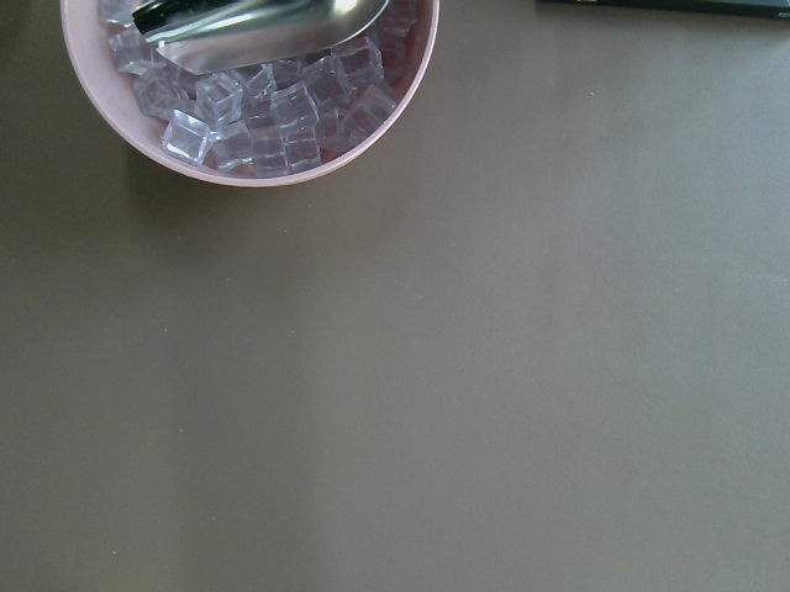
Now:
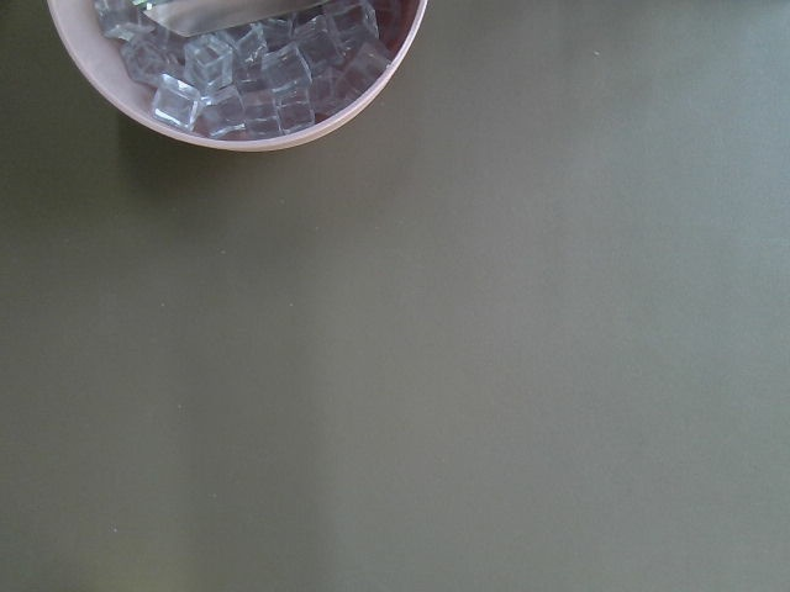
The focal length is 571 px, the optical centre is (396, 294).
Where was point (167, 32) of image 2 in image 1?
[178, 69]
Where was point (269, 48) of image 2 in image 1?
[278, 86]
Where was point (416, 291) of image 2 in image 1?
[415, 321]
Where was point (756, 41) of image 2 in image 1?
[743, 84]
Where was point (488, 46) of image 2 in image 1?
[487, 85]
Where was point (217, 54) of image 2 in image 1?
[228, 92]
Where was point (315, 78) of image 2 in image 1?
[322, 115]
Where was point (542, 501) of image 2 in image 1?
[537, 528]
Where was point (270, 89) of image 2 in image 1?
[278, 125]
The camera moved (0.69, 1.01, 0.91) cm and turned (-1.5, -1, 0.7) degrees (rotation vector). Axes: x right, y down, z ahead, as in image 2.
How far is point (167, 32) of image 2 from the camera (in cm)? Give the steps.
In image 1: (178, 69)
Lens distortion: small
Corrected for the turn = (178, 69) rotated by (1.5, 1, -0.7) degrees = (184, 56)
Parallax in y = 56 - 32 = 24 px
Pixels from centre = 56 - 294 = -238 px
Depth = (focal length × move down - pixels from centre × move ahead) / parallax = (571 × 1.01 - (-238) × 0.91) / 24 = (576.71 - (-216.58)) / 24 = 793.29 / 24 = 33.1 cm
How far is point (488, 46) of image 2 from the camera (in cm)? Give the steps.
In image 1: (487, 85)
Lens distortion: small
Corrected for the turn = (487, 85) rotated by (1.5, 1, -0.7) degrees = (496, 66)
Parallax in y = 66 - 46 = 20 px
Pixels from centre = 66 - 294 = -228 px
Depth = (focal length × move down - pixels from centre × move ahead) / parallax = (571 × 1.01 - (-228) × 0.91) / 20 = (576.71 - (-207.48)) / 20 = 784.19 / 20 = 39.2 cm
